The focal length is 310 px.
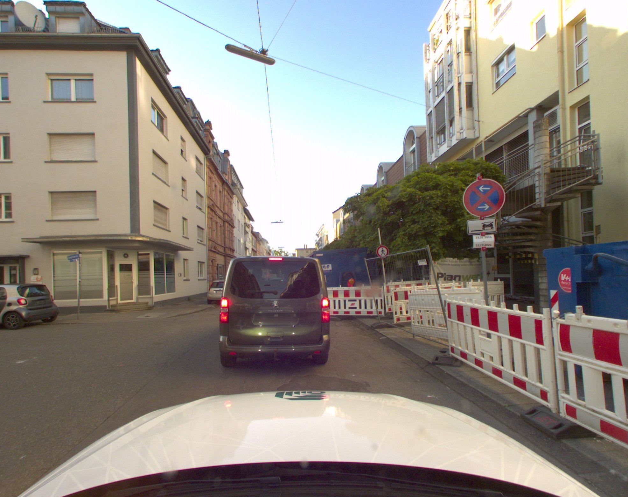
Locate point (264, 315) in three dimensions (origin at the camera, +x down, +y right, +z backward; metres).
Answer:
(1.04, -0.81, -4.77)

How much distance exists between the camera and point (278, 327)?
189 inches

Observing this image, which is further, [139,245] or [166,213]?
[166,213]

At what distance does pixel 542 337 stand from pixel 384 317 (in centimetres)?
666

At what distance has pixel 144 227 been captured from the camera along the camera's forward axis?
1493 cm

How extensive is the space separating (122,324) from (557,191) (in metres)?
14.1

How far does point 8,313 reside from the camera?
32.1ft

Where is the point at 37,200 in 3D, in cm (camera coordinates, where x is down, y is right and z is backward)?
(-220, -1285, -1371)

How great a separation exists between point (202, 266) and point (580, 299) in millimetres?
25045

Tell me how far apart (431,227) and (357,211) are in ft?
11.8

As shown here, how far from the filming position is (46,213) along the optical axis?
13712 millimetres

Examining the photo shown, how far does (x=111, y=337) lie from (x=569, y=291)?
964 cm

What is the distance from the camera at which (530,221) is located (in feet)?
30.3

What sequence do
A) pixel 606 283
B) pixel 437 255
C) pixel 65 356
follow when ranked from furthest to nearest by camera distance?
1. pixel 437 255
2. pixel 65 356
3. pixel 606 283

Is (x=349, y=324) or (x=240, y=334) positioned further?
(x=349, y=324)

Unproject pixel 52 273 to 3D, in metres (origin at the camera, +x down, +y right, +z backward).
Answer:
(1.15, -12.15, -13.53)

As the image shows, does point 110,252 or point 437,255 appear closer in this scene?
point 437,255

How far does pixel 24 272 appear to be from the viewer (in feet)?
43.9

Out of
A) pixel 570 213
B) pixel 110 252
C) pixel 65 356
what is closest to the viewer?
pixel 65 356

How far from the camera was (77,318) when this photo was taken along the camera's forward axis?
482 inches

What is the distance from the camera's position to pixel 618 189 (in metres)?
9.84

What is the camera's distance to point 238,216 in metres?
44.7

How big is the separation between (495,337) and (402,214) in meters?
8.65
